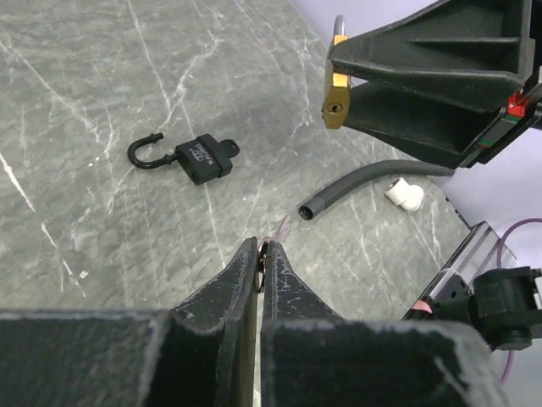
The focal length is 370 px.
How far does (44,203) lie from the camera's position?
35.6cm

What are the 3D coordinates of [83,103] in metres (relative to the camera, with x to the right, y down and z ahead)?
(-0.217, -0.115, 0.427)

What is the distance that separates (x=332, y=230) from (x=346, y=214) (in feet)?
0.140

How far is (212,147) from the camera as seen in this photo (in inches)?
17.62

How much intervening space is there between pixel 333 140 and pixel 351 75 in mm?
444

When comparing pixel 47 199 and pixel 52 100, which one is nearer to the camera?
pixel 47 199

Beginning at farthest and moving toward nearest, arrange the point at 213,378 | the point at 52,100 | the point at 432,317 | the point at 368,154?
the point at 368,154 > the point at 432,317 > the point at 52,100 > the point at 213,378

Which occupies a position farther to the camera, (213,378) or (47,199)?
(47,199)

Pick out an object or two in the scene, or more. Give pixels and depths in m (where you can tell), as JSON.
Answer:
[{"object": "key", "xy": [281, 229]}, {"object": "black padlock", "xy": [197, 158], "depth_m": 0.431}, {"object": "white fitting", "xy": [403, 193], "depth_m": 0.583}, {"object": "brass padlock", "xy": [334, 93], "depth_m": 0.177}, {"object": "black tube", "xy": [362, 180], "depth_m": 0.567}]

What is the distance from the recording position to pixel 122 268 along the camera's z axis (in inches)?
14.22

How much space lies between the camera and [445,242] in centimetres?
62.1

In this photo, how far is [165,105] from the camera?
48.1 centimetres

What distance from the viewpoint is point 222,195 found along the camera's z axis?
455mm

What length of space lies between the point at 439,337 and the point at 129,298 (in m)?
0.361

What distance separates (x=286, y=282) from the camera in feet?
0.318

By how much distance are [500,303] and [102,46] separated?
1.922 ft

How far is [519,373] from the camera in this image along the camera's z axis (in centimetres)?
54.7

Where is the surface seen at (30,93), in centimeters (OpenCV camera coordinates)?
(-26.2, -12.0, 40.3)
